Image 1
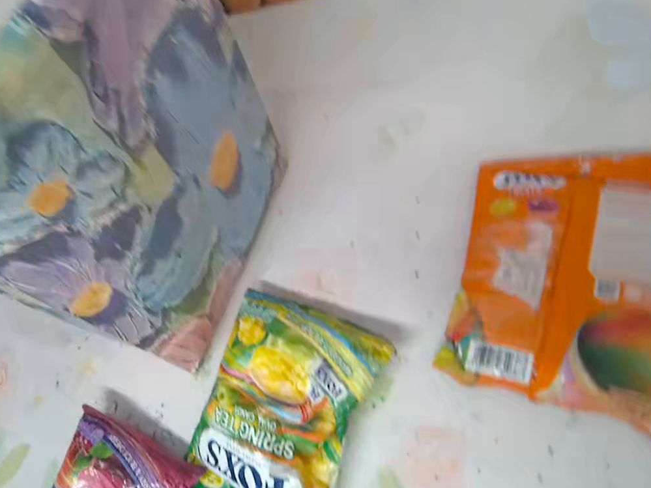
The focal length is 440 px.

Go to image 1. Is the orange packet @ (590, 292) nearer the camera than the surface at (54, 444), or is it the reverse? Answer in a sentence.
In the depth comparison of the orange packet @ (590, 292) and the surface at (54, 444), the closer one is the orange packet @ (590, 292).
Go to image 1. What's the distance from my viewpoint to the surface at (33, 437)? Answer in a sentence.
The surface at (33, 437) lies at roughly 0.384 metres from the camera.
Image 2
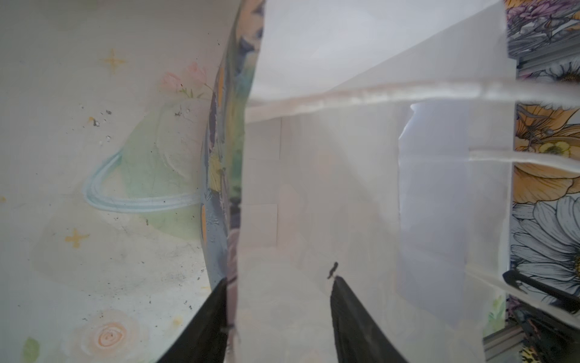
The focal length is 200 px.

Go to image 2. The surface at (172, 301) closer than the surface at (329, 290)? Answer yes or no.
Yes
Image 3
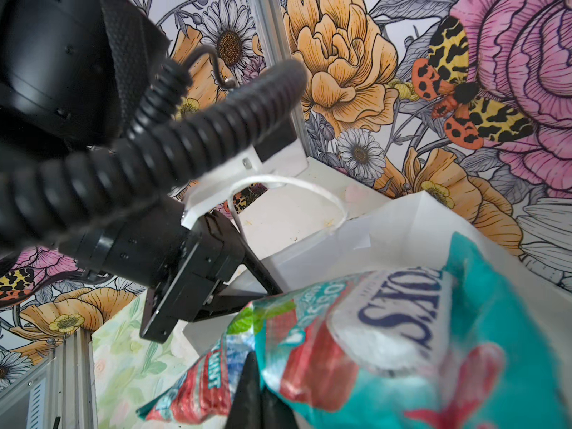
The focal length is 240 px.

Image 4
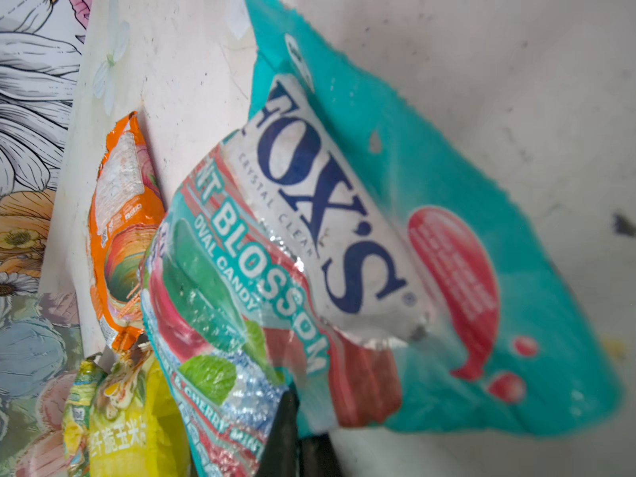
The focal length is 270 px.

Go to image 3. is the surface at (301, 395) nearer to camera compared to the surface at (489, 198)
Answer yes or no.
Yes
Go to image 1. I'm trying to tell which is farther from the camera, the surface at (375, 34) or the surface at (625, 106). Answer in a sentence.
When the surface at (375, 34) and the surface at (625, 106) are compared by camera distance, the farther is the surface at (375, 34).
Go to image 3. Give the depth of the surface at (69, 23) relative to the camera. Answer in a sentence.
The range from the camera to the surface at (69, 23) is 0.088 metres.
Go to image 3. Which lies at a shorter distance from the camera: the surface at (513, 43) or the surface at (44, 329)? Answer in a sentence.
Of the surface at (44, 329) and the surface at (513, 43), the one nearer the lens is the surface at (513, 43).
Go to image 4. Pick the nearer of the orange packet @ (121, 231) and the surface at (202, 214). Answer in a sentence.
Checking the orange packet @ (121, 231) against the surface at (202, 214), the one with less depth is the surface at (202, 214).
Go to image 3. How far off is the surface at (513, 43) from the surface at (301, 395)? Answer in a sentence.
Measured point to point, the surface at (301, 395) and the surface at (513, 43) are 0.352 metres apart.
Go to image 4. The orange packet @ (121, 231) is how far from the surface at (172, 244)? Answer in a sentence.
Between the surface at (172, 244) and the orange packet @ (121, 231), the distance is 0.112 metres.
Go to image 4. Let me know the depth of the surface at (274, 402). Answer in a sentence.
The surface at (274, 402) lies at roughly 0.081 metres from the camera.
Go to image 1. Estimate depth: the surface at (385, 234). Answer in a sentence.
The z-distance from the camera to the surface at (385, 234) is 0.366 metres.
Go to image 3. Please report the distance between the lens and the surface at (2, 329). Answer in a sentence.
Along the camera's viewing axis, the surface at (2, 329) is 0.415 metres out.
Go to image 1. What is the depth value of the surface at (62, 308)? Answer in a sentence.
From where the picture was taken, the surface at (62, 308) is about 0.226 metres away.
